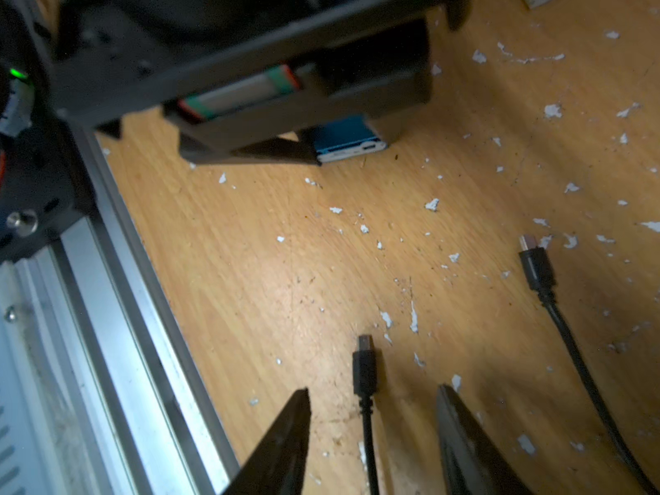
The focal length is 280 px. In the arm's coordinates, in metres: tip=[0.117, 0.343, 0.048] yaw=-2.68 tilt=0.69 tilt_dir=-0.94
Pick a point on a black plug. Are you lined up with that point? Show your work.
Black plug: pixel (363, 368)
Where the gripper would land if lowered vertically: (378, 377)
Error right in the image ≈ -0.007 m
Error up in the image ≈ 0.004 m
Image right, in the arm's axes = (cos(yaw), sin(yaw)) = (cos(-2.68), sin(-2.68)) = (-0.895, -0.445)
Image up, in the arm's axes = (-sin(yaw), cos(yaw)) = (0.445, -0.895)
Move = error right · image right + error up · image up = -0.007 · (-0.895, -0.445) + 0.004 · (0.445, -0.895) = (0.008, 0.000) m
Target = tip + move = (0.117, 0.343) + (0.008, 0.000) = (0.125, 0.343) m
Distance to move = √(0.008² + 0.000²) = 0.008 m
Lined up (within 0.02 m)? 0.008 < 0.02, so yes
